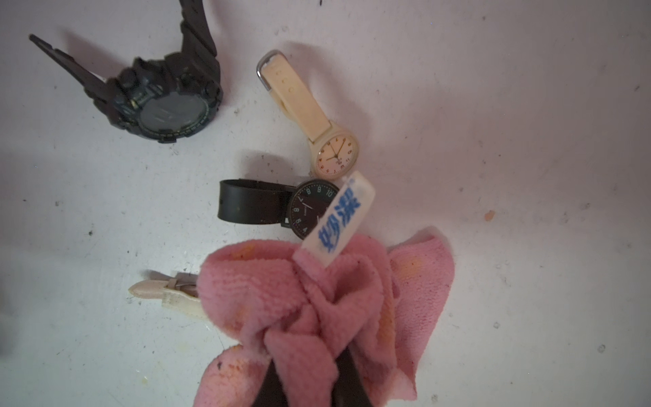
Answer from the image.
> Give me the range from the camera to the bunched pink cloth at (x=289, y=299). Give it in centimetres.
7.4
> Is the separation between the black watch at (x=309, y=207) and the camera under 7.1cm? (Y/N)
N
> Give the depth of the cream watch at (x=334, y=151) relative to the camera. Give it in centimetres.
13.7
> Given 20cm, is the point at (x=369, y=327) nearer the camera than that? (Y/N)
Y
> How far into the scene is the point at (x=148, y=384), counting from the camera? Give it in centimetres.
18.1
